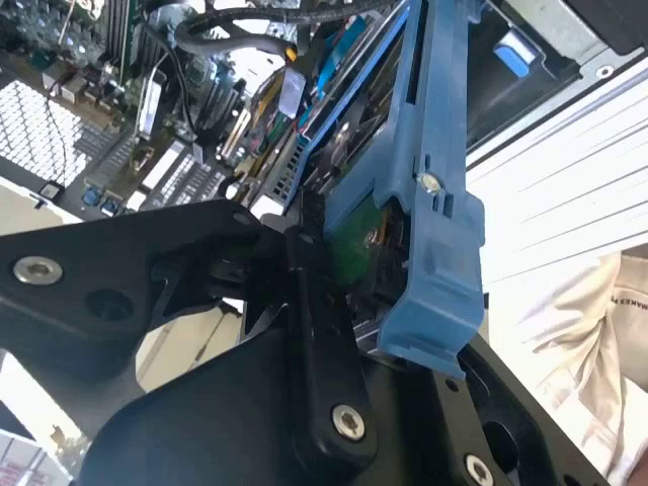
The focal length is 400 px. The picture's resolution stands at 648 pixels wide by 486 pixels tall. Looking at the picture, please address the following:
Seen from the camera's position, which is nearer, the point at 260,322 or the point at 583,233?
the point at 260,322

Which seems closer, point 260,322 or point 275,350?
point 275,350

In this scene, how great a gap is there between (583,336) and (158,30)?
613mm

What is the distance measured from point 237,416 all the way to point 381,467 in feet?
0.084

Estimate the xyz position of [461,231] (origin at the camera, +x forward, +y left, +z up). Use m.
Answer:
(0.096, -0.033, 0.003)

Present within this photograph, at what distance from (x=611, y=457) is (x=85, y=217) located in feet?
2.214

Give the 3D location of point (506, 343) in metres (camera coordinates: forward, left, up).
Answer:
(0.581, -0.268, -0.148)

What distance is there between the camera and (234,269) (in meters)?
0.103

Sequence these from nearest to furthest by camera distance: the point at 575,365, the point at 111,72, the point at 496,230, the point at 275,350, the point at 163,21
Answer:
the point at 275,350 < the point at 163,21 < the point at 111,72 < the point at 496,230 < the point at 575,365

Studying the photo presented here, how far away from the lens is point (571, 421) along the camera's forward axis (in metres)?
0.509

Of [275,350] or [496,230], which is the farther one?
[496,230]

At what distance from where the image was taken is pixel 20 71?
17.20 inches

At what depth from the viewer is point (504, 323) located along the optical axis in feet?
1.923

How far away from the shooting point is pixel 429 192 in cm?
9.9

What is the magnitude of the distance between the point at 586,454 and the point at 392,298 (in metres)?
0.572

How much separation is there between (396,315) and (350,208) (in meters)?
0.046

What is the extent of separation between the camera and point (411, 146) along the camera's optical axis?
0.366 feet

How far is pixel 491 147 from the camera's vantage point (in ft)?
0.606

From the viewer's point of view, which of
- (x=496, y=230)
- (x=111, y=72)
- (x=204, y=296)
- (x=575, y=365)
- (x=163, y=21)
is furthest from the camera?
(x=575, y=365)

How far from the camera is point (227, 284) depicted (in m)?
0.103

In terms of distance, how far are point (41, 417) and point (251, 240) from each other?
0.057 m

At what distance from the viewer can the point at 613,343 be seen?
0.523 meters

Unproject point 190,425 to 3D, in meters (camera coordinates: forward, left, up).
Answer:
(0.058, 0.019, -0.027)
